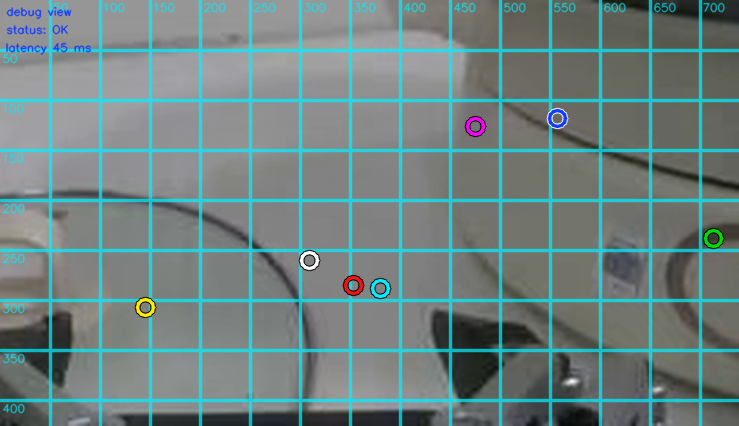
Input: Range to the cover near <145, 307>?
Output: 40.6 centimeters.
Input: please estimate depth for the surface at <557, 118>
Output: 34.5 centimeters.
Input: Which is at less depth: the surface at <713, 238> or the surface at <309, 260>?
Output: The surface at <713, 238>.
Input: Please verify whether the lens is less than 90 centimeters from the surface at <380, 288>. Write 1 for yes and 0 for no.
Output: 1
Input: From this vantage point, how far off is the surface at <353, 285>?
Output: 42.7 centimeters.
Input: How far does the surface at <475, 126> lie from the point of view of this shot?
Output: 39.7 centimeters.
